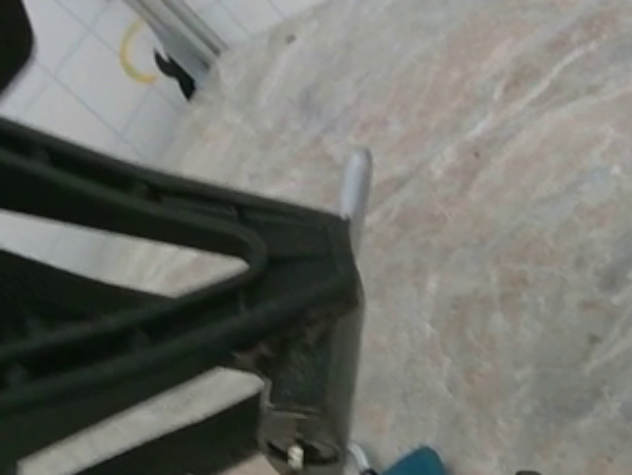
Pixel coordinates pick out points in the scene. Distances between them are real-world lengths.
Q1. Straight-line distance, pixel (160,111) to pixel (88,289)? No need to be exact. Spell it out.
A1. Thirty inches

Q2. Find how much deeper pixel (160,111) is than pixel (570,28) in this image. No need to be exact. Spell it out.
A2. Seventeen inches

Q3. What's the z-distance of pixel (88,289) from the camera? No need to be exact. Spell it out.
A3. Six inches

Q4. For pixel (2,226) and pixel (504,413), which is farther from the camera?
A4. Pixel (2,226)

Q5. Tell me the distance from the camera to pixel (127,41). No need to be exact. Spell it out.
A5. Thirty-four inches

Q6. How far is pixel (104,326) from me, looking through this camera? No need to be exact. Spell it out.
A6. Four inches

